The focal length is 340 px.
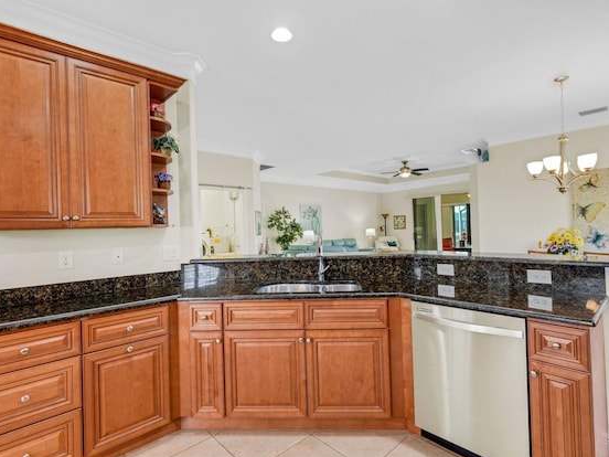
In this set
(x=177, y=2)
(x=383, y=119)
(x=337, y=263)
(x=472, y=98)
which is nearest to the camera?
(x=177, y=2)

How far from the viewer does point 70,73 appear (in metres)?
2.05

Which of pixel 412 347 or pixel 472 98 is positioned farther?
pixel 472 98

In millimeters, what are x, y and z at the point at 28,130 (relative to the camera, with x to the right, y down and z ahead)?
(-1547, -548, 1922)

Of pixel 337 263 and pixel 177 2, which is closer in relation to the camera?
pixel 177 2

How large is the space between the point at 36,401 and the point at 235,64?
8.15 feet

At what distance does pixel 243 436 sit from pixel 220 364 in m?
0.49

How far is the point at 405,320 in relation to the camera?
2.02m

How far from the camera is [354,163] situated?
6.85 m

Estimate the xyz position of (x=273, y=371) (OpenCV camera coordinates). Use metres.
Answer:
(-0.20, 0.90, 2.13)

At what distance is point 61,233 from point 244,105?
2.10 meters

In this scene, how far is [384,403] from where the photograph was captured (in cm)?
207

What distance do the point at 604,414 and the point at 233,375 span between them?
1.95 meters

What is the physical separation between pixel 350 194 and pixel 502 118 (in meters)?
5.84

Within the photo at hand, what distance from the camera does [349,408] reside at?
2.09m

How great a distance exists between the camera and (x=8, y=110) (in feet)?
6.13

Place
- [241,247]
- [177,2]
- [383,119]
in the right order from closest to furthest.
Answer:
1. [177,2]
2. [383,119]
3. [241,247]

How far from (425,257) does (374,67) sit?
1598 mm

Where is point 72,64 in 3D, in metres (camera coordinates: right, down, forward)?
(-1.40, -0.99, 2.06)

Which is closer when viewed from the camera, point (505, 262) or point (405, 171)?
point (505, 262)

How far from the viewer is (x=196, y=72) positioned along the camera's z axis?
2.71 meters

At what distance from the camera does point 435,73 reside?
2852 millimetres

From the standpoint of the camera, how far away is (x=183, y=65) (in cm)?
258
